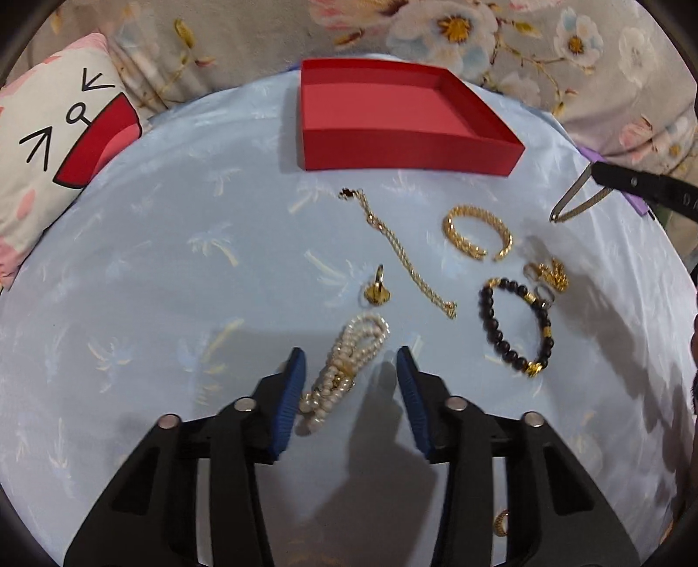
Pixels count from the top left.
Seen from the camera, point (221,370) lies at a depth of 4.9 inches.
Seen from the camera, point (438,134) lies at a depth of 8.3 inches.
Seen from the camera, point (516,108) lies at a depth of 14.5 inches.
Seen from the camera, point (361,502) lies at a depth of 3.6 inches.
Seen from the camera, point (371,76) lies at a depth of 13.4 inches.
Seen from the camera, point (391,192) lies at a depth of 8.7 inches.
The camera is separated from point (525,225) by 8.4 inches.
